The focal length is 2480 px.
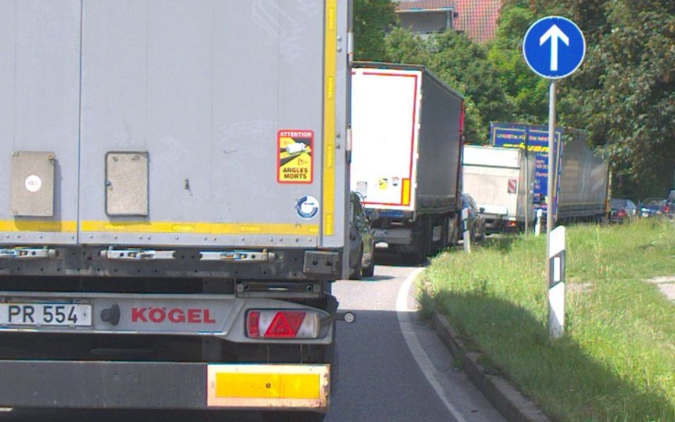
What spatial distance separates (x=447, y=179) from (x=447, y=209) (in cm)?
136

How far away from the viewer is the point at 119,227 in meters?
11.5

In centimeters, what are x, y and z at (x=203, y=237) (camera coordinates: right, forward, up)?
(-62, 1152, -12)

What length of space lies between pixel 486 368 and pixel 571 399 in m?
4.23

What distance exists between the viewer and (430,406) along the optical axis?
16399 millimetres

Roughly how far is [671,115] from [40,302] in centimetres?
3590

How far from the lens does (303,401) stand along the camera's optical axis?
11677 millimetres

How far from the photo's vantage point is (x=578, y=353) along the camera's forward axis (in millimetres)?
18064

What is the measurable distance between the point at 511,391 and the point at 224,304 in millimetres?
2667

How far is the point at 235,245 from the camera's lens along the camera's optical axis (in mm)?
11722

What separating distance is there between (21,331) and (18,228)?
565 millimetres

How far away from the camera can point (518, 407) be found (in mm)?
16169

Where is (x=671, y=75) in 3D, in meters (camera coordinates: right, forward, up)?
(6.52, 49.02, 2.64)

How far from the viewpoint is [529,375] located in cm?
1647

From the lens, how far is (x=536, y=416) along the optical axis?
14.8m

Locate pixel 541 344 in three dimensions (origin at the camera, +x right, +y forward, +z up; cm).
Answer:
(156, 1923, -101)

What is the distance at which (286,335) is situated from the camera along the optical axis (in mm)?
11702

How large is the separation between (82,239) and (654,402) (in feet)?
12.7

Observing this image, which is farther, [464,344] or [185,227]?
[464,344]
